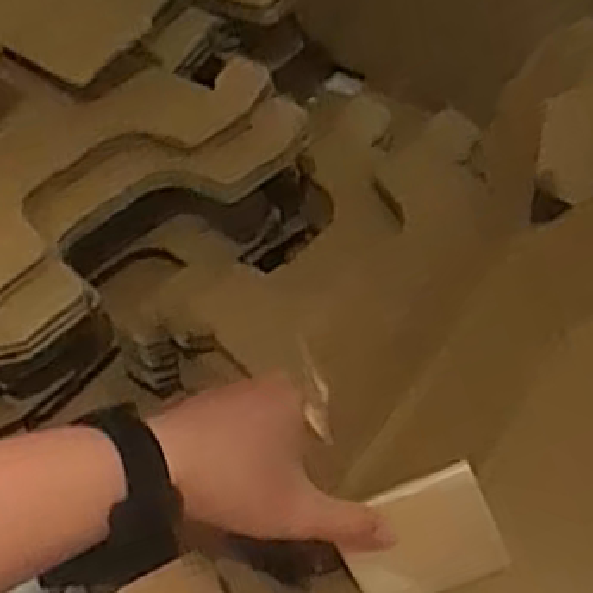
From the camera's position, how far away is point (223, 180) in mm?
732

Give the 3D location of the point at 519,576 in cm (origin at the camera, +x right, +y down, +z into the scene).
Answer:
(12.5, 15.7, 57.1)

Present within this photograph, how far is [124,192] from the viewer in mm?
722

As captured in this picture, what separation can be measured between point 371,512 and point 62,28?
1.893 feet

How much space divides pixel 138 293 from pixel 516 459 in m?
0.294

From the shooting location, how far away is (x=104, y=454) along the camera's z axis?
0.426 meters

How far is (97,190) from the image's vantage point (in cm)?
71.9

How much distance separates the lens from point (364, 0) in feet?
3.291

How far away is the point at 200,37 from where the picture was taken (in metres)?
0.846

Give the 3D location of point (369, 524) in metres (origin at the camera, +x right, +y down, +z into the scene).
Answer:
(0.036, 0.113, 0.499)

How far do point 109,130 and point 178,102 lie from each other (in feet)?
0.183

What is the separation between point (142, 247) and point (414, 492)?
34.6cm

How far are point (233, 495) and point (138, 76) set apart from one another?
415 mm

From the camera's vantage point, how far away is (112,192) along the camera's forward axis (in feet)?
2.365

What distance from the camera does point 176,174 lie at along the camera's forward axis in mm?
727

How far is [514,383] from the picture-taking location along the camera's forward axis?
2.055 ft

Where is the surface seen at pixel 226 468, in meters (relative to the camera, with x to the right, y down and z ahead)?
(-0.031, 0.077, 0.451)

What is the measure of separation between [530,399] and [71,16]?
1.724ft
